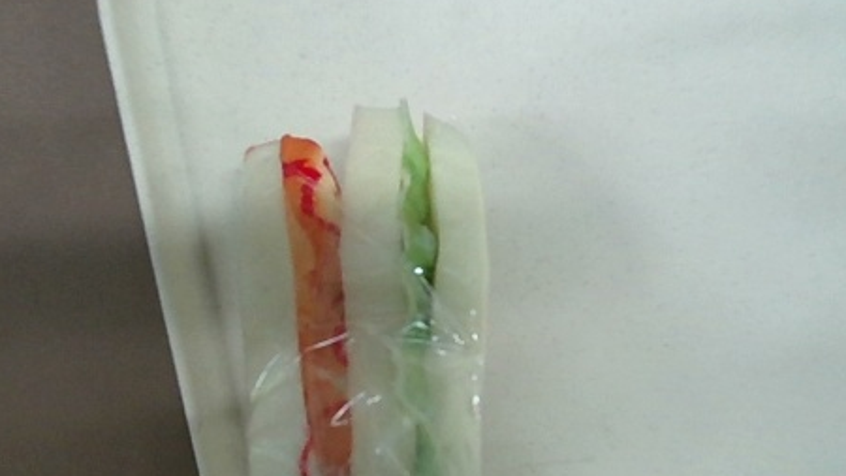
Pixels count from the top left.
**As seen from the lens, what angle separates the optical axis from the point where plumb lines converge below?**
12°

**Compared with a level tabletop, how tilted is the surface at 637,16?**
0°

